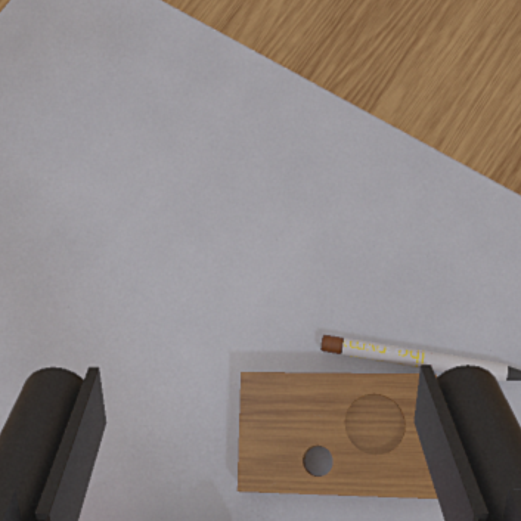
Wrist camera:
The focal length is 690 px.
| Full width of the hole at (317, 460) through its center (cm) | 2cm |
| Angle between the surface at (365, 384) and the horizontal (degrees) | 0° |
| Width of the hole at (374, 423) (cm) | 4cm |
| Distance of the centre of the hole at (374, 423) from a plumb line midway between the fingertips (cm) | 3cm |
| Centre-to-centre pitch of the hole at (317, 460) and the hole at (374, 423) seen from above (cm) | 4cm |
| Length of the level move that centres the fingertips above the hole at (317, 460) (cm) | 1cm |
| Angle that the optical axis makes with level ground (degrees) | 72° |
